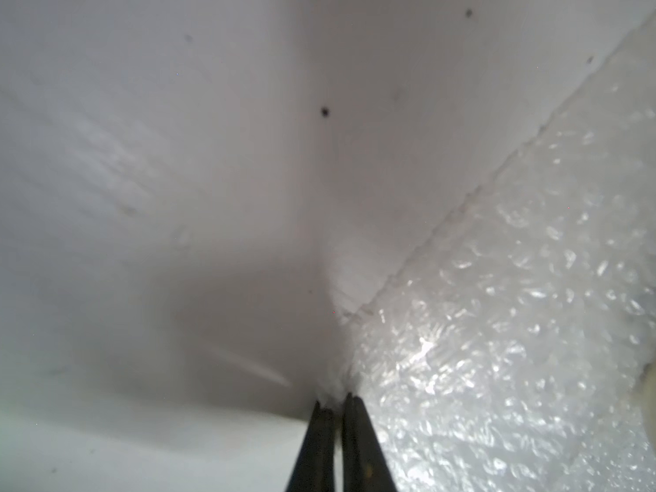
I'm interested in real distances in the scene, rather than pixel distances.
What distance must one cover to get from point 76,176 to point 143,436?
63 mm

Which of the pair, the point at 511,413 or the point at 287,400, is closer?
the point at 287,400

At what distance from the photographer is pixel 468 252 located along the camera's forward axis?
0.074 metres

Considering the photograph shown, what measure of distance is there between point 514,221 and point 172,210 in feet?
0.257

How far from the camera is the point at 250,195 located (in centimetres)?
5.4

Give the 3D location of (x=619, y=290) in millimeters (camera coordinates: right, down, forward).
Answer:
(93, 13, 91)

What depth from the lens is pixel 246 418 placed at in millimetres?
81

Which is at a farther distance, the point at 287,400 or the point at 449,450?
the point at 449,450

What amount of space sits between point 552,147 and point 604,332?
0.233 ft

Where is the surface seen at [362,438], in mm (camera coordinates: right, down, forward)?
(9, 45, 74)

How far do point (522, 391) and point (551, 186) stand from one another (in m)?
0.070

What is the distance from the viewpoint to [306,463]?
0.067 metres

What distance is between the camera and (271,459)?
0.094m

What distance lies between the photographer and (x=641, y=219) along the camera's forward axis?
8.0 cm

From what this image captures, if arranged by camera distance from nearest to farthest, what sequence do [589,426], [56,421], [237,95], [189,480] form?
[237,95] → [56,421] → [189,480] → [589,426]

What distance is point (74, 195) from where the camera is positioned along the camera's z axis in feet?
0.161

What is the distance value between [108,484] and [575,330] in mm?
146

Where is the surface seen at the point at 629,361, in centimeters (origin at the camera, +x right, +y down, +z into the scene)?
(11.5, 4.1, 10.9)

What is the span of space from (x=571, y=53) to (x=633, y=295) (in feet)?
0.261

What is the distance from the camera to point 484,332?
0.085 metres

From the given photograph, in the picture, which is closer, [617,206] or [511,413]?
[617,206]

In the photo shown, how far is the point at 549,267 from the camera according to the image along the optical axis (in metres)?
0.081

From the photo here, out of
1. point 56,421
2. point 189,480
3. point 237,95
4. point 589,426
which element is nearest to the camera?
point 237,95
